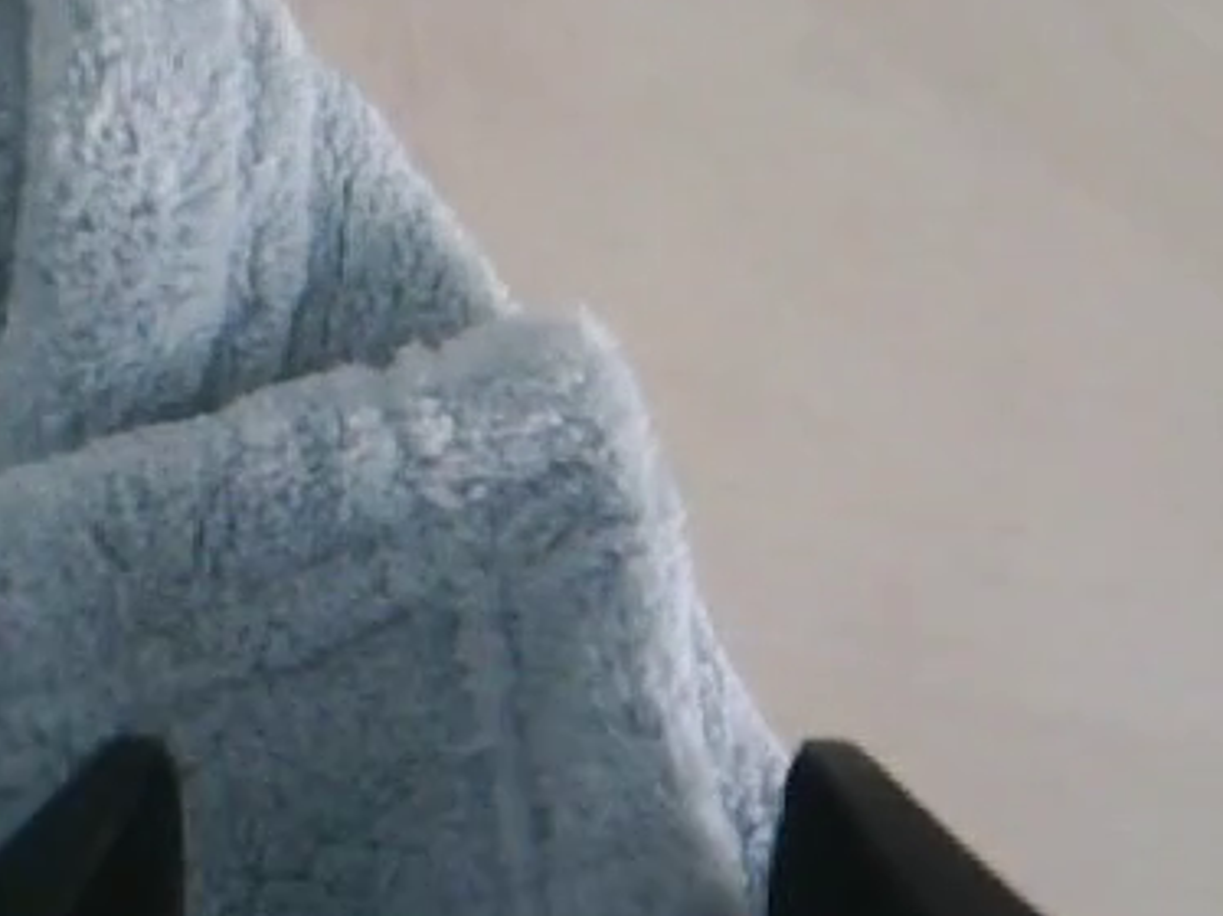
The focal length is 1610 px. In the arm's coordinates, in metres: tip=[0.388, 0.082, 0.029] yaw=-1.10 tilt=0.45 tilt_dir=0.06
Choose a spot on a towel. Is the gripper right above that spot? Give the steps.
Towel: at (436, 688)
Going straight down, the gripper lands at: (459, 821)
Offset right in the image ≈ -0.001 m
Offset up in the image ≈ 0.011 m
Image right, in the arm's axes = (cos(yaw), sin(yaw)) = (cos(-1.10), sin(-1.10)) = (0.454, -0.891)
Image up, in the arm's axes = (-sin(yaw), cos(yaw)) = (0.891, 0.454)
Move = offset right × image right + offset up × image up = -0.001 × (0.454, -0.891) + 0.011 × (0.891, 0.454) = (0.009, 0.006) m
New position = tip + move = (0.388, 0.082) + (0.009, 0.006) = (0.397, 0.088) m
Distance to move = √(0.009² + 0.006²) = 0.011 m
Lined up (within 0.02 m)? 0.011 < 0.02, so yes
